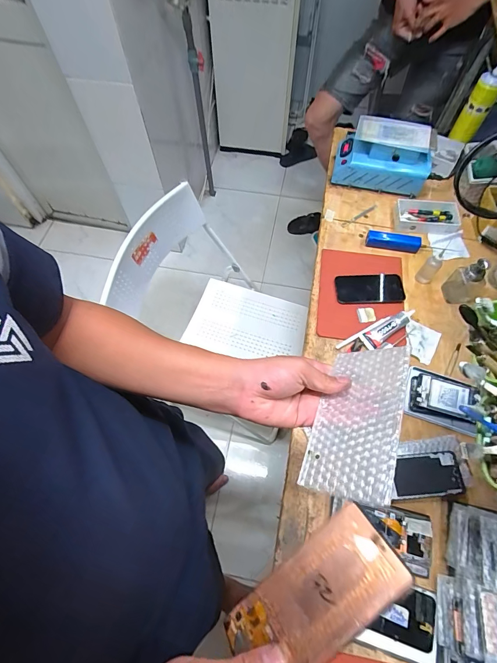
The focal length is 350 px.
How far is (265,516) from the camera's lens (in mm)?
1237

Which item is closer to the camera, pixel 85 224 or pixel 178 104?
pixel 178 104

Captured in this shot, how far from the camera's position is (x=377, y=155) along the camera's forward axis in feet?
2.89

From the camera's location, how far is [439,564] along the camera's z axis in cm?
58.7

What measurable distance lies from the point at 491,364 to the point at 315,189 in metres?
1.64

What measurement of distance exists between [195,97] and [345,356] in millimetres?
1499

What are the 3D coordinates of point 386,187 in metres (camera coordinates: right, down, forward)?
(0.374, -0.391, 0.937)

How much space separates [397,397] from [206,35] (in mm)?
1885

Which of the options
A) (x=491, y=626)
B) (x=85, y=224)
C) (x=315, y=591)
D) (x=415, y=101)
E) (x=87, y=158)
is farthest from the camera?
(x=85, y=224)

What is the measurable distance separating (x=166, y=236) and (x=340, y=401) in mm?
673

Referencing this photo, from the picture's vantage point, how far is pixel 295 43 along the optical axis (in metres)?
1.90

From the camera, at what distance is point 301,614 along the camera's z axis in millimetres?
273

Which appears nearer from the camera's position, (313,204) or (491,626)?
(491,626)

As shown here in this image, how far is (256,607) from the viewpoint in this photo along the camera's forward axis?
292mm

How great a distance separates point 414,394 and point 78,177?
4.898 feet

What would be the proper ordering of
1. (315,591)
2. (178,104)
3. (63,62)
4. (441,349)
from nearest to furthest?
1. (315,591)
2. (441,349)
3. (63,62)
4. (178,104)

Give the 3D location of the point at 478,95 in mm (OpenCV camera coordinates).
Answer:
(556, -571, 836)

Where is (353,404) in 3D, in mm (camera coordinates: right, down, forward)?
(111, 77, 366)

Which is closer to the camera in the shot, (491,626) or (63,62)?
(491,626)

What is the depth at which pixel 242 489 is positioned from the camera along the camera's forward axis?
1288 millimetres

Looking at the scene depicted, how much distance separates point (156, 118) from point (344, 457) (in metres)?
1.75

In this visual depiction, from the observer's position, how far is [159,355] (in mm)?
387

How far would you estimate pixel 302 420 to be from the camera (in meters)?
0.38
